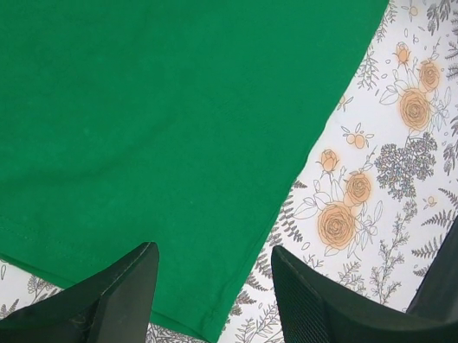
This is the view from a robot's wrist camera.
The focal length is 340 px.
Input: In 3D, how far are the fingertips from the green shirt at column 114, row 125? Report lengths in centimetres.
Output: about 13.2 cm
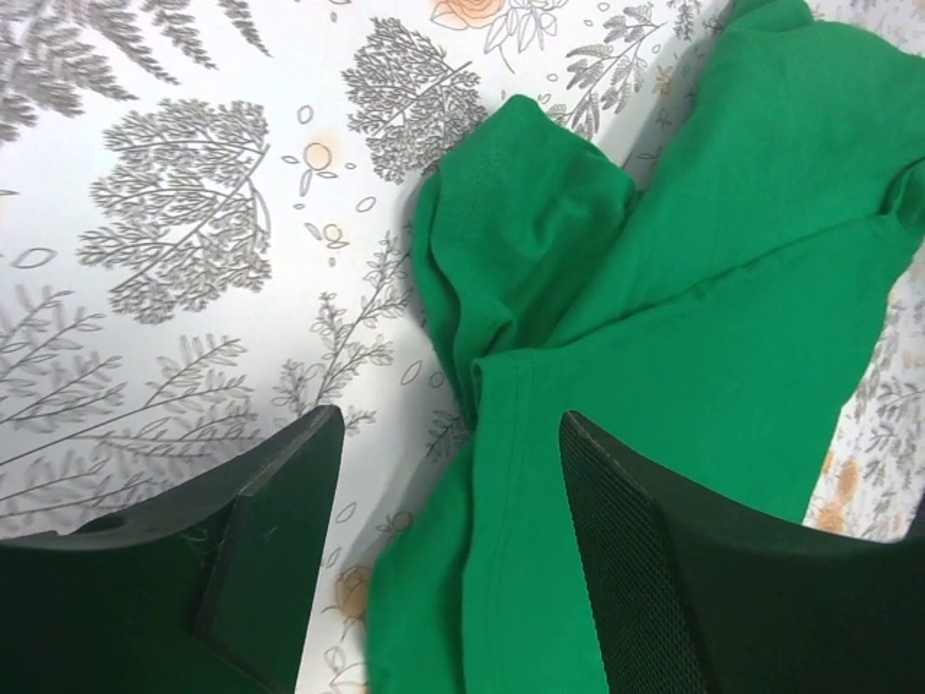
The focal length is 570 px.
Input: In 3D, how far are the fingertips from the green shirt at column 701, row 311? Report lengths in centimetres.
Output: about 18.6 cm
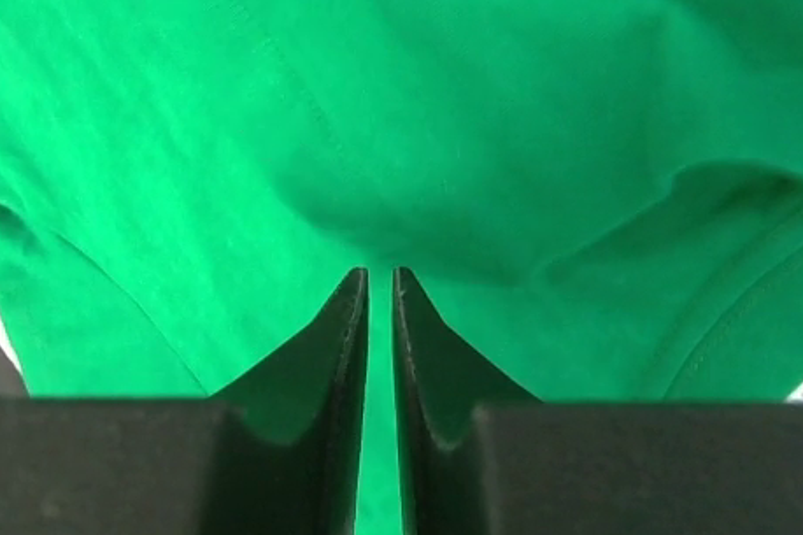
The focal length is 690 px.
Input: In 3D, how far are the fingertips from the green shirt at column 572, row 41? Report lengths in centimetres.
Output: about 6.5 cm
